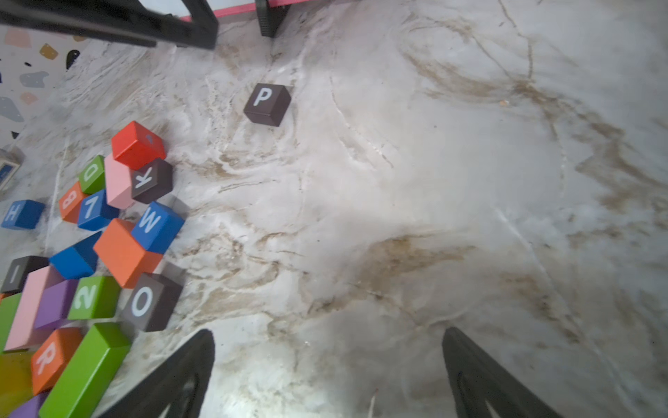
Prompt: If the purple cube at pixel (x=59, y=295) were slid straight up to the top edge of the photo, would it still be in the left half?
Response: yes

Prompt: To back off from the purple cube at pixel (x=59, y=295), should the gripper head left or right in the camera's view?
Response: right

Prompt: Laying a cloth over one half of the frame, right or left, which half leaves the plain green block at pixel (x=84, y=380) covered?
Response: left

